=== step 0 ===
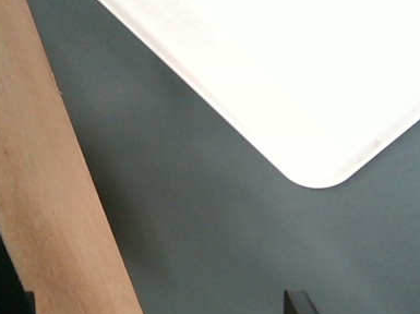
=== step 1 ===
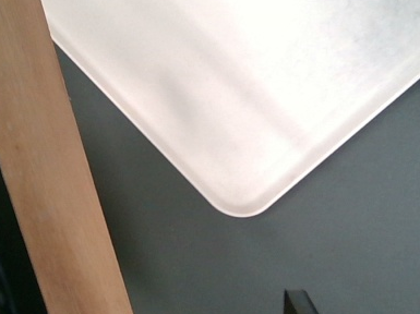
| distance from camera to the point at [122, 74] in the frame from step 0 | 14.5 inches |
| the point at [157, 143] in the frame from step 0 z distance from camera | 15.0 inches |
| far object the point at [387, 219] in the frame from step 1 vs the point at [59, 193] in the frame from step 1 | the point at [387, 219] in the frame from step 1 |
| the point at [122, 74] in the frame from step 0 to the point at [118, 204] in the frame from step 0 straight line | 5.1 inches |
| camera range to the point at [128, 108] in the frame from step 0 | 14.9 inches |
